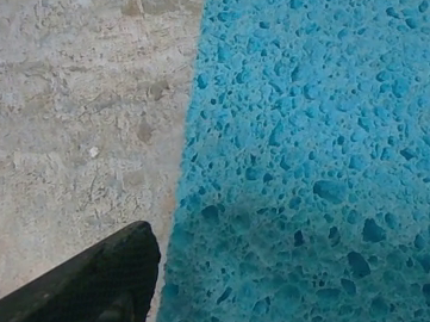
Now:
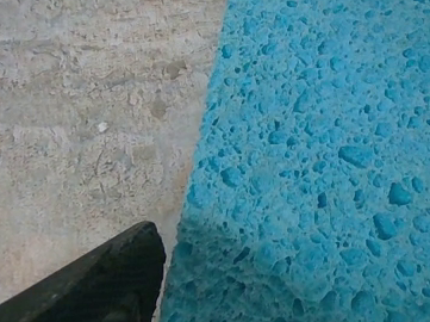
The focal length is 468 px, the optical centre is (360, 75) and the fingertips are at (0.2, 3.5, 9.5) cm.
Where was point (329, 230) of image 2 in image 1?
[306, 269]
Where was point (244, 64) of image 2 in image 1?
[220, 95]
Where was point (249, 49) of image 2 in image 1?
[224, 78]
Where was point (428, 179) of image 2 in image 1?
[401, 214]
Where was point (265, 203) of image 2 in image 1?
[244, 242]
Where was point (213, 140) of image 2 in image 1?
[193, 177]
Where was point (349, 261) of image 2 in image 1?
[325, 301]
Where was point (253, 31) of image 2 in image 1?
[227, 57]
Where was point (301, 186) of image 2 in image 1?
[279, 224]
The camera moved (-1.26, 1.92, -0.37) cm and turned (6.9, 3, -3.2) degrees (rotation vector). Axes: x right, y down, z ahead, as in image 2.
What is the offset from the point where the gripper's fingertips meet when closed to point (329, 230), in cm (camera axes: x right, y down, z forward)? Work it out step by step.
Same point in image 1: (306, 269)
Lens distortion: small
With the camera's turn undone = (306, 269) rotated by (-6.9, -3, 3.2) degrees = (264, 336)
Disparity in y = 336 - 230 = 106 px
Pixels from centre = 336 - 75 = 261 px
Depth = (focal length * move down - pixels from centre * move ahead) / disparity = (468 * 1.92 - 261 * (-0.37)) / 106 = (898.56 - (-96.57)) / 106 = 995.13 / 106 = 9.4 cm
Right of the camera = (x - centre x) * depth / focal length = (329 - 360) * 9.4 / 468 = -0.6 cm
Down from the camera = (y - centre y) * depth / focal length = (230 - 75) * 9.4 / 468 = 3.1 cm
Offset = (right, down, depth) - fingertips = (-0.6, 3.1, 9.4) - (0.2, 3.5, 9.5) = (-0.8, -0.4, -0.1) cm
If I closed now, would that point be between the fingertips? yes
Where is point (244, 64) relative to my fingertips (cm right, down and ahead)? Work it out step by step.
Same point in image 1: (220, 95)
Lens distortion: small
With the camera's turn undone = (220, 95) rotated by (-6.9, -3, 3.2) degrees = (188, 144)
Disparity in y = 144 - 64 = 80 px
Pixels from centre = 144 - 75 = 69 px
Depth = (focal length * move down - pixels from centre * move ahead) / disparity = (468 * 1.92 - 69 * (-0.37)) / 80 = (898.56 - (-25.53)) / 80 = 924.09 / 80 = 11.6 cm
Right of the camera = (x - centre x) * depth / focal length = (244 - 360) * 11.6 / 468 = -2.9 cm
Down from the camera = (y - centre y) * depth / focal length = (64 - 75) * 11.6 / 468 = -0.3 cm
Offset = (right, down, depth) - fingertips = (-2.9, -0.3, 11.6) - (0.2, 3.5, 9.5) = (-3.1, -3.8, 2.1) cm
If I closed now, would that point be between the fingertips? no
